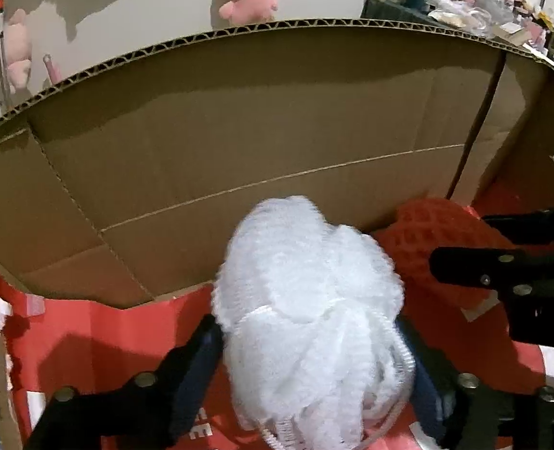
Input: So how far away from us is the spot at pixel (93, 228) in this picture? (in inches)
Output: It's roughly 4.4 inches from the lens.
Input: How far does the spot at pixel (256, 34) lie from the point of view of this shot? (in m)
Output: About 0.080 metres.
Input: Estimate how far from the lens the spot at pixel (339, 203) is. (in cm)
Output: About 15.7 centimetres from the camera.
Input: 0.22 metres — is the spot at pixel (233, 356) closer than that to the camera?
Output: yes
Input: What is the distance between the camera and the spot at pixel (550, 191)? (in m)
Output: 0.146 metres, roughly.
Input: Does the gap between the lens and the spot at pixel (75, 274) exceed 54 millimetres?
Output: yes
